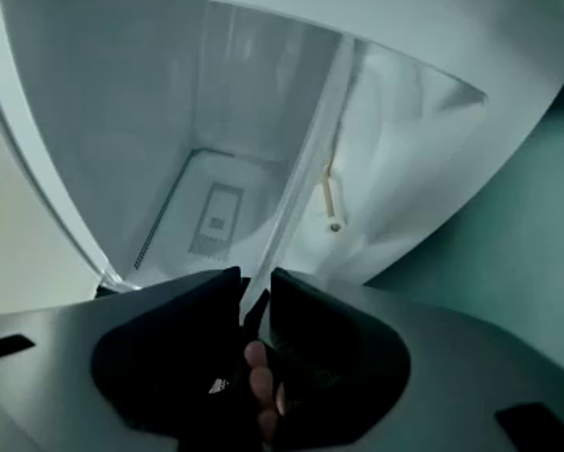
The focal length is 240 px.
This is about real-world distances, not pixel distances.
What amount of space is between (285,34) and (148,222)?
30.0 cm

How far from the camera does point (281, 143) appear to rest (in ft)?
1.261

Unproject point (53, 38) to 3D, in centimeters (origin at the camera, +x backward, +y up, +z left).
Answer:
(-5.7, 7.7, 10.5)

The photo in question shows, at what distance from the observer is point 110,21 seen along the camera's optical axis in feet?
0.288

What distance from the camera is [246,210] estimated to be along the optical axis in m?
0.378

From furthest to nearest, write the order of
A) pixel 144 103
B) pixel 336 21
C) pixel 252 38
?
pixel 252 38 → pixel 144 103 → pixel 336 21

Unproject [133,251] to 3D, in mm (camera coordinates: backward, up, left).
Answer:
(-249, -36, 164)

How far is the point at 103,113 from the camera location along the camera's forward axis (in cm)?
12.5

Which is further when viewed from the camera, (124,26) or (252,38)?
(252,38)

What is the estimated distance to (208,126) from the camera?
36.2 cm

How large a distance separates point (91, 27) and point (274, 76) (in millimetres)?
259

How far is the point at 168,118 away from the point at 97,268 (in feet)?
0.627

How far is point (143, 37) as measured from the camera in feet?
0.432

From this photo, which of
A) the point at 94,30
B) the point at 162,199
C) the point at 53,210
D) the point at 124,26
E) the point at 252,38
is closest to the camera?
the point at 94,30

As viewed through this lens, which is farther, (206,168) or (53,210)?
(206,168)

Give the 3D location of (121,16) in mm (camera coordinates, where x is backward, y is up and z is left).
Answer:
(-95, 129, 105)

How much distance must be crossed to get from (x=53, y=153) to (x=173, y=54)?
0.185 m

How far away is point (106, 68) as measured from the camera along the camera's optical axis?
10.8 centimetres

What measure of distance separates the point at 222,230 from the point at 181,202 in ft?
0.242

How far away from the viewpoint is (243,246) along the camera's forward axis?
0.342 metres

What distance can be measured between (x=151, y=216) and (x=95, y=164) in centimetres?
14.9

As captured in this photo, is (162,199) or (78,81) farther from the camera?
(162,199)

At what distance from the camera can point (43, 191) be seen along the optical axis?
117 mm
